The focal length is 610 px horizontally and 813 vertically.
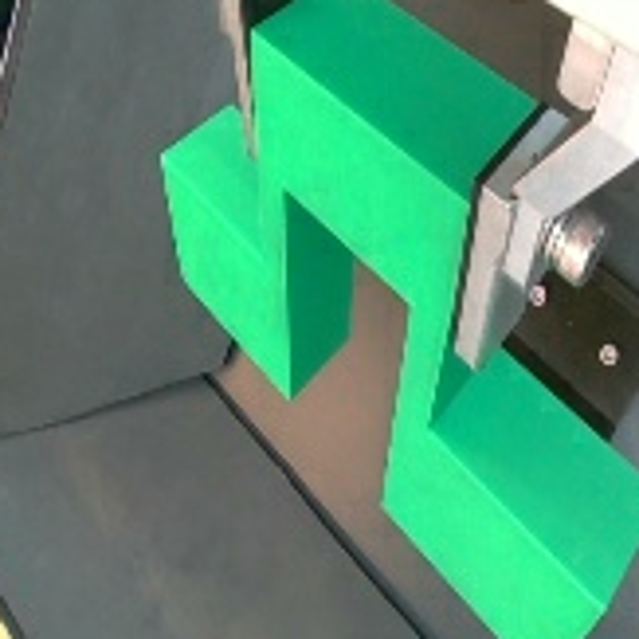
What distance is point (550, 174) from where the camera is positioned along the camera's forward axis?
9.8 centimetres

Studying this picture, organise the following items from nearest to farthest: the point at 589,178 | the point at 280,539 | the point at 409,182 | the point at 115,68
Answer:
the point at 589,178 < the point at 409,182 < the point at 115,68 < the point at 280,539

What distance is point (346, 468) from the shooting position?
0.47 meters

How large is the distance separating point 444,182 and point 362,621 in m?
0.38

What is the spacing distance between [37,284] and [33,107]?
4.00 inches

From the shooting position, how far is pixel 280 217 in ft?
0.53

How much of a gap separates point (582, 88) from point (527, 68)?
32.2 centimetres

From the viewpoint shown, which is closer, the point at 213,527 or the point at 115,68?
the point at 115,68

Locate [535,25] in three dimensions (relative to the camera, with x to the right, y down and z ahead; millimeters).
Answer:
(138, -141, 390)

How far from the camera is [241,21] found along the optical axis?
0.451 ft

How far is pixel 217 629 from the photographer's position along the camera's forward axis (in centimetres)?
44.4

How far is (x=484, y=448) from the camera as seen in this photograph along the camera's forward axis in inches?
5.86

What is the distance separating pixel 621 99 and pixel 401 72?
2.08 inches

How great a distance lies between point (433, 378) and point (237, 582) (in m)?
0.36

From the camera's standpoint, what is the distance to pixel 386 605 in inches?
17.63

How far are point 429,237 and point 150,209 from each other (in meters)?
0.39

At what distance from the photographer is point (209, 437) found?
0.51m

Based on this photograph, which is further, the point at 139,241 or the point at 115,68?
the point at 139,241

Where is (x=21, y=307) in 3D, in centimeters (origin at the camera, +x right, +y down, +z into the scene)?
(-23.4, -0.7, 48.7)

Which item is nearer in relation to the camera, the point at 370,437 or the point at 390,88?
the point at 390,88

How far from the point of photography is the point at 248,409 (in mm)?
520

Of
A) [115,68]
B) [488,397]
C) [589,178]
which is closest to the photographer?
[589,178]

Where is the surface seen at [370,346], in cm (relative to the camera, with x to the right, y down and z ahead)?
(3.9, 1.6, 45.9)
